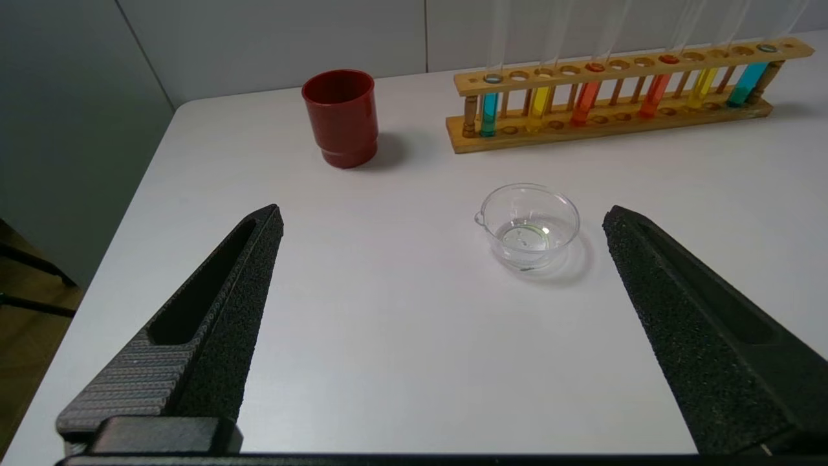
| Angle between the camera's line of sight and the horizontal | 48 deg |
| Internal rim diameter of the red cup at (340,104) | 3.0 inches |
